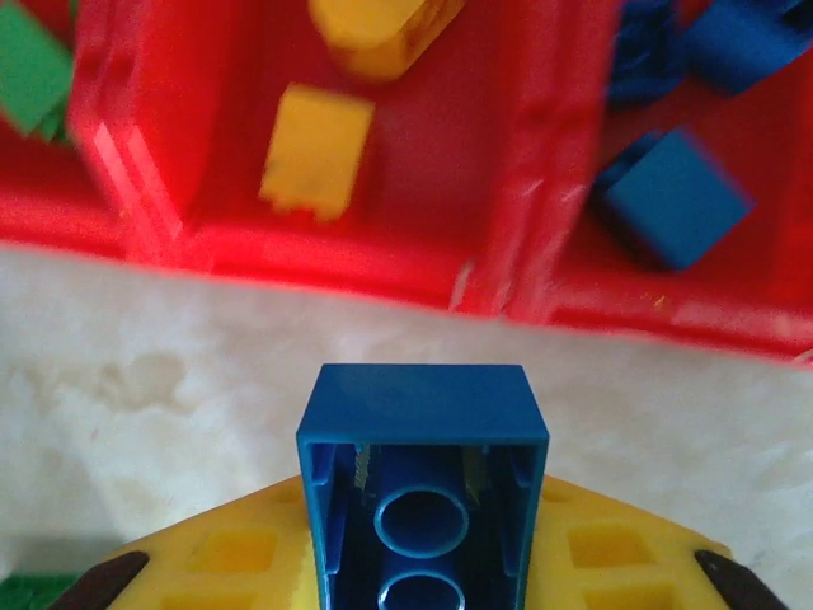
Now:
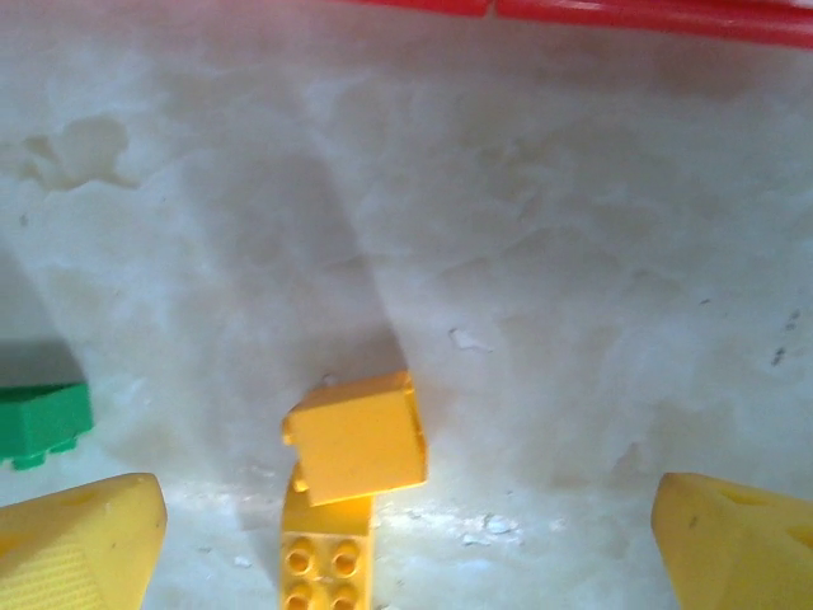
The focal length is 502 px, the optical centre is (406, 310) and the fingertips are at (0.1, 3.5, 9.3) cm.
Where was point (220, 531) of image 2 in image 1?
out of view
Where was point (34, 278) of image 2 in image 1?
[100, 484]
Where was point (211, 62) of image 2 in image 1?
[259, 315]
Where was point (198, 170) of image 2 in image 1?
[245, 401]
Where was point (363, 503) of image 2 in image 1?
out of view
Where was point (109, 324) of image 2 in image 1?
[162, 526]
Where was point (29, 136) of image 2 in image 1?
[103, 365]
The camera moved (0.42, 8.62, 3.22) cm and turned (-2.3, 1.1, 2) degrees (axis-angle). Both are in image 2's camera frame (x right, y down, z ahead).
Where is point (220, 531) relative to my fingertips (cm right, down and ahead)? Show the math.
In image 1: out of view, so can't triangulate
Depth ≈ 19.6 cm
Right of the camera ≈ -7.4 cm
Down from the camera ≈ 8.7 cm
Offset = (right, down, depth) - fingertips = (-7.4, 8.7, 19.6) - (0.1, 3.5, 9.3) = (-7.5, 5.2, 10.3) cm
Between the fingers? no
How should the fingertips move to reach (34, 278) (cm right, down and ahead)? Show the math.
In image 1: (100, 484)
Lens distortion: small
Without the rotation = (100, 484) rotated by (2.3, -1.1, -2) degrees = (97, 474)
Shift in y = 474 - 278 = 196 px
Pixels from centre = 474 - 310 = 164 px
Depth = (focal length × move down - pixels from centre × move ahead) / shift = (502 × 8.62 - 164 × 3.22) / 196 = (4327.24 - 528.08) / 196 = 3799.16 / 196 = 19.4 cm
Right of the camera ≈ -14.6 cm
Down from the camera ≈ -1.2 cm
Offset = (right, down, depth) - fingertips = (-14.6, -1.2, 19.4) - (0.1, 3.5, 9.3) = (-14.7, -4.7, 10.1) cm
Between the fingers? no
